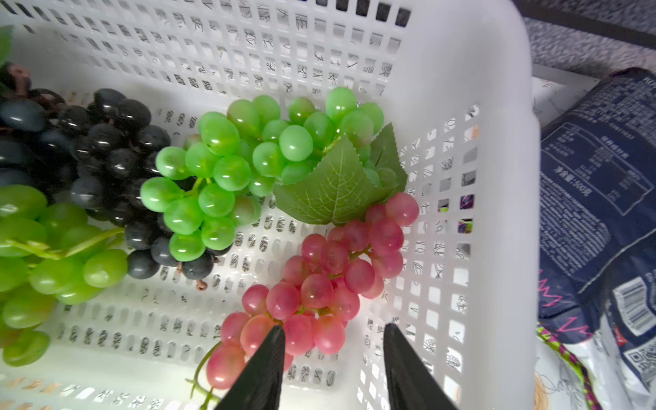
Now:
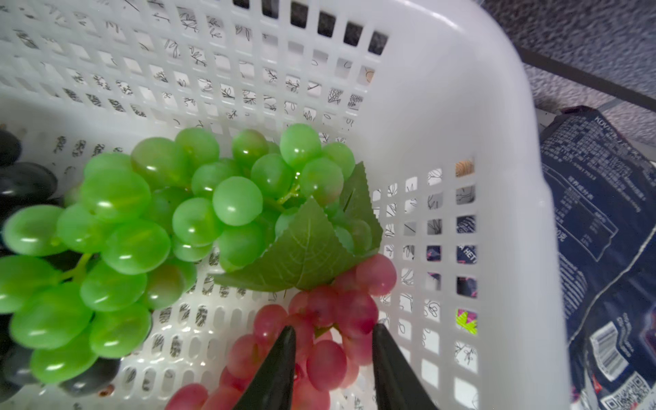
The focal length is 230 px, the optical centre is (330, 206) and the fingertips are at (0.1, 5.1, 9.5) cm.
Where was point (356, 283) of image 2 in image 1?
[385, 216]
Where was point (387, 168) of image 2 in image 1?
[411, 126]
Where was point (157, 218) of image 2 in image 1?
[243, 155]
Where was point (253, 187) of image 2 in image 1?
[306, 132]
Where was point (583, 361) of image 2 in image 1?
[601, 308]
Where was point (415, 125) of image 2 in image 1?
[435, 84]
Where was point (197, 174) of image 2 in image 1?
[267, 127]
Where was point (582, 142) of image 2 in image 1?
[623, 103]
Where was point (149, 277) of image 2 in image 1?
[235, 200]
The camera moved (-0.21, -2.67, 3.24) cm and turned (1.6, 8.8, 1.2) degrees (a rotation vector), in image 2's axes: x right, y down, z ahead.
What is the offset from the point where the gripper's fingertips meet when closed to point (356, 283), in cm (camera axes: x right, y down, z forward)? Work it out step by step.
In image 1: (385, 216)
Lens distortion: small
Without the rotation = (385, 216) rotated by (-1.6, -8.8, -1.2) degrees = (349, 221)
Shift in y = 221 - 283 = -62 px
Pixels from centre = 221 - 206 = 15 px
Depth = (focal length * move down - pixels from centre * move ahead) / shift = (230 * (-2.67) - 15 * 3.24) / (-62) = (-614.1 - 48.6) / (-62) = -662.7 / (-62) = 10.7 cm
Right of the camera ≈ 1.2 cm
Down from the camera ≈ 3.3 cm
From the fingertips = (right, down, depth) - fingertips = (1.2, 3.3, 10.7) - (0.1, 5.1, 9.5) = (1.1, -1.8, 1.2) cm
Between the fingers? no
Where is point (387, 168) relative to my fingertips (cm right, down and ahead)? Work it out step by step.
In image 1: (411, 126)
Lens distortion: small, but non-square pixels can throw off triangulation
Depth ≈ 13.1 cm
Right of the camera ≈ 3.2 cm
Down from the camera ≈ -2.0 cm
From the fingertips = (right, down, depth) - fingertips = (3.2, -2.0, 13.1) - (0.1, 5.1, 9.5) = (3.1, -7.1, 3.6) cm
Between the fingers? no
